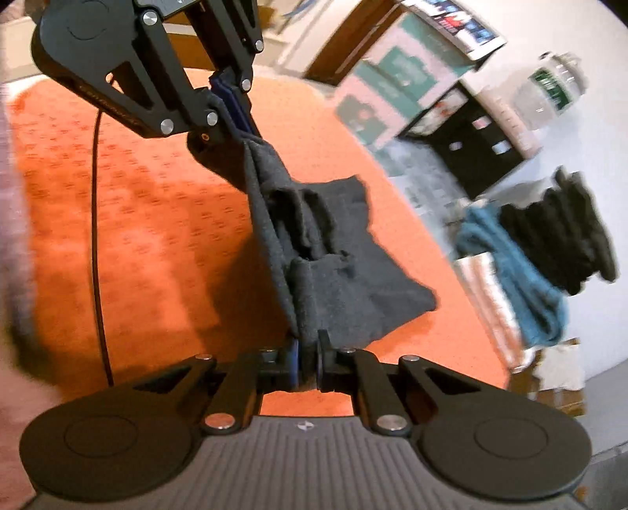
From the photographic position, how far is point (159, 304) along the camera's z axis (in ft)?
0.700

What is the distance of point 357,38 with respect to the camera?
9.624 ft

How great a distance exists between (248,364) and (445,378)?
0.060 meters

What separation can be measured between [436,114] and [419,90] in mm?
358

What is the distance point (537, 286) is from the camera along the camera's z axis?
44.0cm

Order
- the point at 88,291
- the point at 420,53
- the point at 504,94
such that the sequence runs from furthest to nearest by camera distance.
the point at 504,94 → the point at 420,53 → the point at 88,291

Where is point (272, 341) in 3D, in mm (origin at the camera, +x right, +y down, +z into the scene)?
(-31, 67, 253)

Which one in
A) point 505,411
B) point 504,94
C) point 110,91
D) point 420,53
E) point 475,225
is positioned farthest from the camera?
point 504,94

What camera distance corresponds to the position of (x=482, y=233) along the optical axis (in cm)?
52.3

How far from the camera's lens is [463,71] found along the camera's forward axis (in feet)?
1.366

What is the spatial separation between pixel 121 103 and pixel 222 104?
0.186 ft

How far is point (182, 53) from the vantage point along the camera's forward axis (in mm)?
508

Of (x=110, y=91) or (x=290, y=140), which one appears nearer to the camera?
(x=110, y=91)

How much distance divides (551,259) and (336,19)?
3.223 meters

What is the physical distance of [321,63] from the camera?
2993 millimetres

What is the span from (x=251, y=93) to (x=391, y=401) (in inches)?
20.81

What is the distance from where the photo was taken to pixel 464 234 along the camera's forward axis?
55.3 centimetres

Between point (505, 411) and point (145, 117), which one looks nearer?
point (505, 411)

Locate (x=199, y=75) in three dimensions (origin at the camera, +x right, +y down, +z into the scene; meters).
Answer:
(-0.185, -0.322, 0.395)

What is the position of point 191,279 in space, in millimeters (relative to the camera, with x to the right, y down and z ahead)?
(-101, 12, 240)

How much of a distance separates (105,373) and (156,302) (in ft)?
0.237

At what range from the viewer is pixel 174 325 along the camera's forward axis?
0.213 meters

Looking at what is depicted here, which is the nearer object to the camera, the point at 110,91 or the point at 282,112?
the point at 110,91
